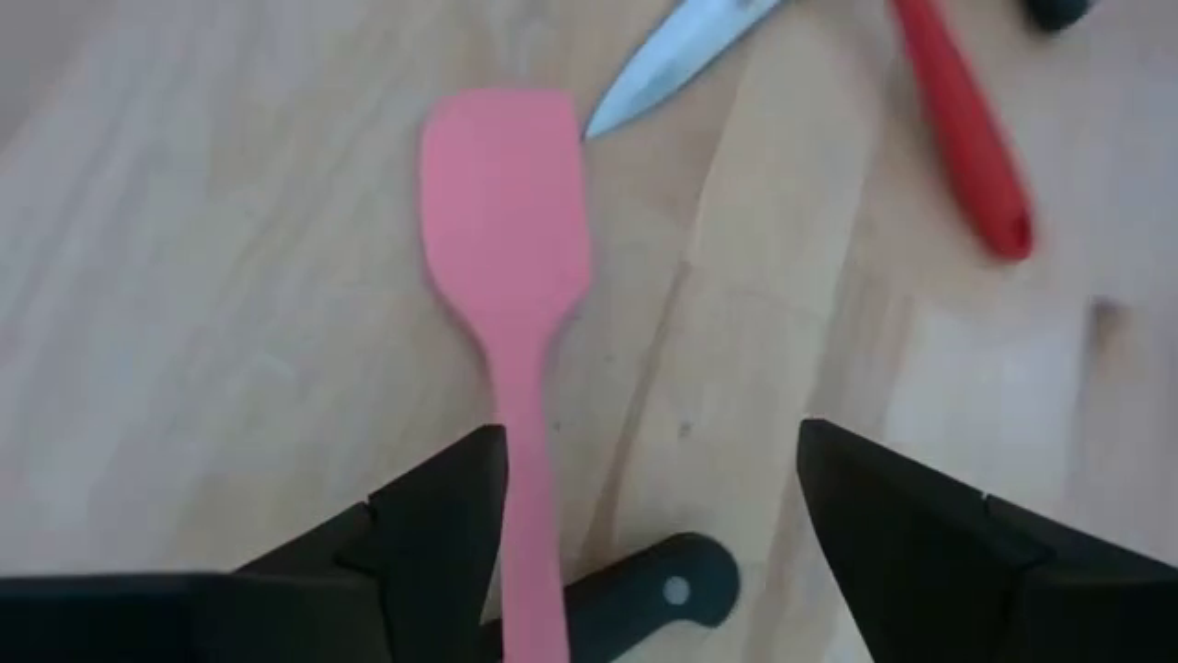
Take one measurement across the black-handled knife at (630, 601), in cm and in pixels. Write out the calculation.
Physical size ≈ 3.9 cm
Edge pixels: (570, 622), (734, 567)
Size in pixels = √((734 - 570)² + (622 - 567)²) = 173 px
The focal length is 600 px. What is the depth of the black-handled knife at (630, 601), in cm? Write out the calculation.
Depth = focal length · physical size / size in pixels = 600 · 3.9 / 173 = 13.5 cm
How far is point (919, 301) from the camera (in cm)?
17.7
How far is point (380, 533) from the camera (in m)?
0.066
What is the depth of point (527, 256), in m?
0.141
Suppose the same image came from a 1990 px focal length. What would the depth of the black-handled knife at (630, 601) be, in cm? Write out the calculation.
Depth = focal length · physical size / size in pixels = 1990 · 3.9 / 173 = 44.9 cm
